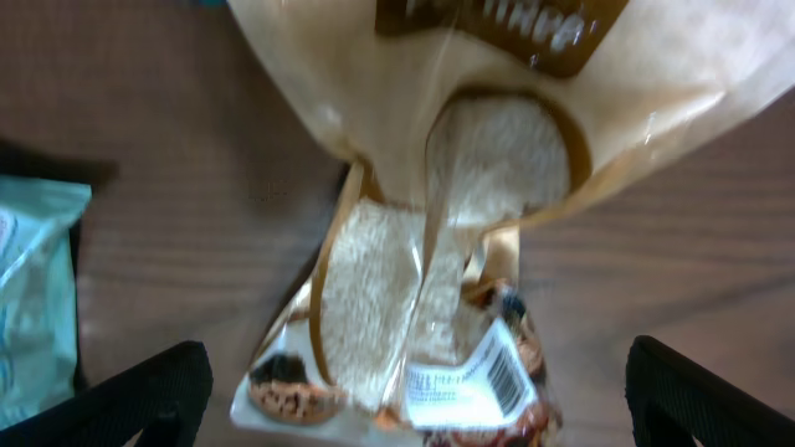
To grasp the teal packet at 42,204, the jaws have to slide left.
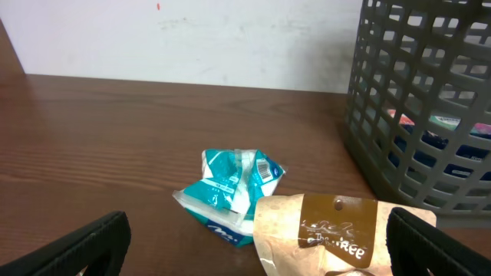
To grasp the brown packet at 319,234, the jaws have to slide right.
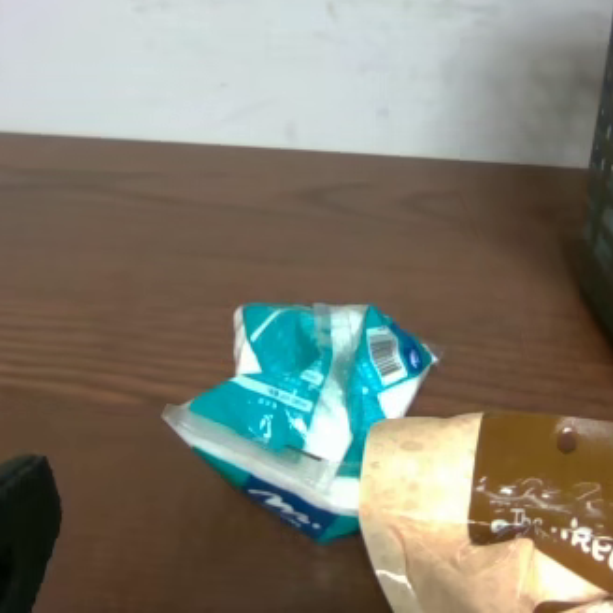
To grasp the brown packet at 520,503, the jaws have to slide right.
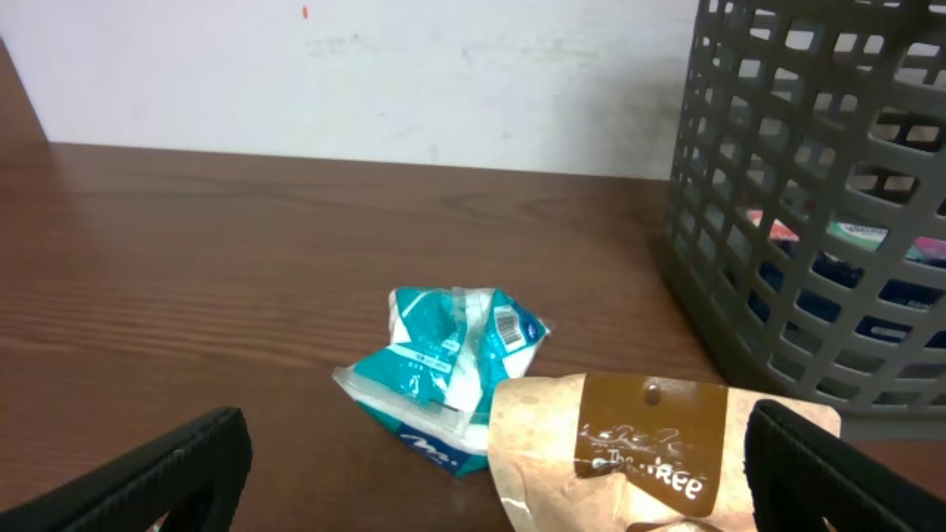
To grasp the brown packet at 615,445, the jaws have to slide right.
